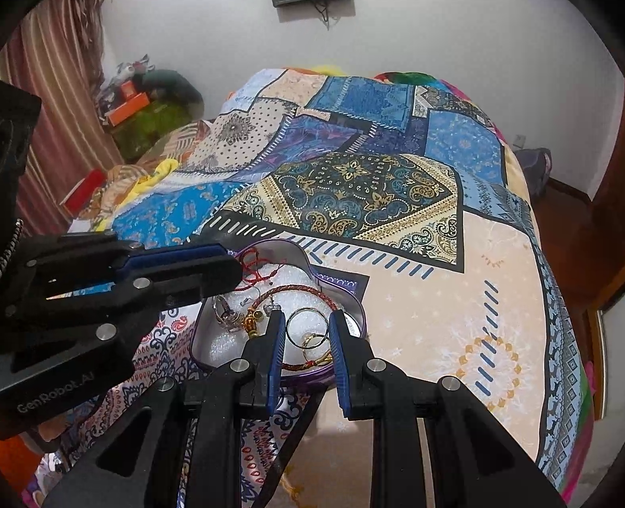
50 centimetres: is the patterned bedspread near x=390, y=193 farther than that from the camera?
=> no
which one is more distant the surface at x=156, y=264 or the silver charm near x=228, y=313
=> The more distant is the silver charm near x=228, y=313.
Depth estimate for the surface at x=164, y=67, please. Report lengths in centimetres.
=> Maybe 114.3 centimetres.
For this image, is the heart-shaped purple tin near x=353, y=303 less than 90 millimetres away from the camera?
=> no
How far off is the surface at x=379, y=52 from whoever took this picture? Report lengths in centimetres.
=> 93.2 centimetres.
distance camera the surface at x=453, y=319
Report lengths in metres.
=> The camera is 0.147 metres from the surface at x=453, y=319.
